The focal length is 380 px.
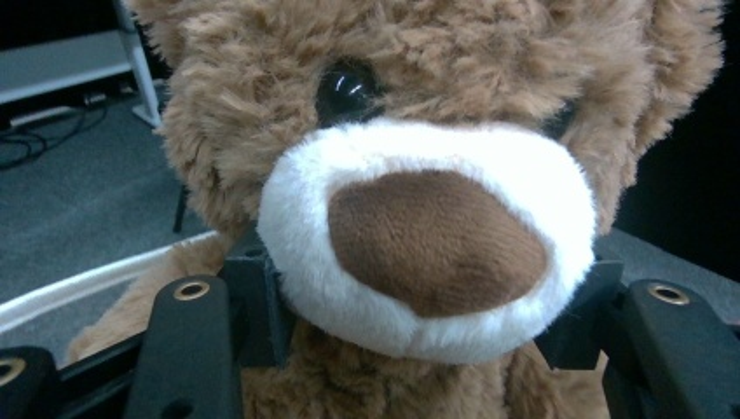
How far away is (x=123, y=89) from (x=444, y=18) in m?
2.144

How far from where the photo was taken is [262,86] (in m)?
0.081

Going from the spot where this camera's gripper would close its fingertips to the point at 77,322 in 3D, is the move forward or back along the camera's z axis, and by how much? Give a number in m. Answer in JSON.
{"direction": "forward", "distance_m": 0.856}

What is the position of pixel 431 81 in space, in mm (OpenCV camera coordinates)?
(12, -25, 74)

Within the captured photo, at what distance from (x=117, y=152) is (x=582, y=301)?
1.771 meters

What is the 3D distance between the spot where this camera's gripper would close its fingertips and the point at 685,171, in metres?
1.319

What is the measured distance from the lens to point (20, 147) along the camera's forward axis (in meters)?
1.445

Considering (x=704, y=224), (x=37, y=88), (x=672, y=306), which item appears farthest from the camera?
(x=37, y=88)

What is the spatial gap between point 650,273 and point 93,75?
2065mm

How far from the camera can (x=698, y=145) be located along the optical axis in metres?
1.025

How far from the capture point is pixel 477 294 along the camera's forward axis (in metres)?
0.064

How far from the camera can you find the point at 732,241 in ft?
3.535

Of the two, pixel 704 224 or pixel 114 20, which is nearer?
pixel 704 224

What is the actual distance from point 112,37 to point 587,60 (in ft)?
5.856

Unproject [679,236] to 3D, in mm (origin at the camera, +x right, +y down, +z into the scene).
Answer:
(963, 81, 1168)

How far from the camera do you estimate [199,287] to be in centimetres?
7.2

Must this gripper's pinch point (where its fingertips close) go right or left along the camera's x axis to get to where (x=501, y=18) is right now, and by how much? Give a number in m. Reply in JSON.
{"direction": "right", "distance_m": 0.020}

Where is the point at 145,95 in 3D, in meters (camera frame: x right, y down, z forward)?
(-0.924, -0.475, 1.550)

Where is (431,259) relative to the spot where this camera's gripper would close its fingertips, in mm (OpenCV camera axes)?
(1, 6, -47)

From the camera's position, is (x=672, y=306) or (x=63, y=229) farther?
(x=63, y=229)

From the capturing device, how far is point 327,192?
0.229ft

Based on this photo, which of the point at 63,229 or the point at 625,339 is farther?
the point at 63,229

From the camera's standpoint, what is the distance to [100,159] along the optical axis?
1.448m

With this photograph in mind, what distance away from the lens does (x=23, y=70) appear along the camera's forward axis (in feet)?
4.121

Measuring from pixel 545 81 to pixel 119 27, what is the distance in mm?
1772

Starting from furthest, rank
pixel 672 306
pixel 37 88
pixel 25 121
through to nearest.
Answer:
pixel 25 121 → pixel 37 88 → pixel 672 306

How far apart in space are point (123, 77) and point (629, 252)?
2219 millimetres
